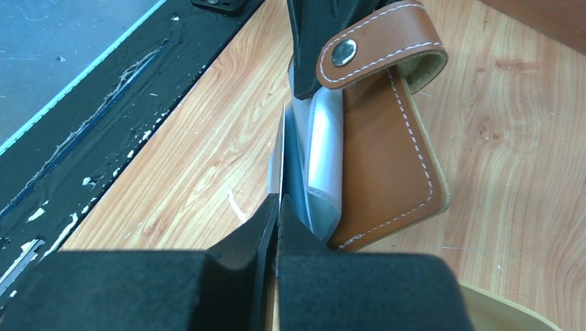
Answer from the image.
Measured from the camera, the spot at [568, 181] is 22.0 centimeters away.
A string stretched from the spot at [478, 253] to the spot at [354, 16] would measure 17.9 centimeters.
In this image, the spot at [100, 31] is behind the spot at [567, 232] by roughly 16.2 centimeters.
A straight line from the spot at [270, 86] to the spot at [100, 31] would be 24.2 centimeters long.
As the crow flies, the spot at [568, 181] to the spot at [567, 232] is 4.2 centimeters.
Of the spot at [43, 26] and the spot at [354, 16], nearest the camera position is the spot at [354, 16].
Checking the spot at [478, 253] against the spot at [270, 86], the farther from the camera turns out to be the spot at [270, 86].
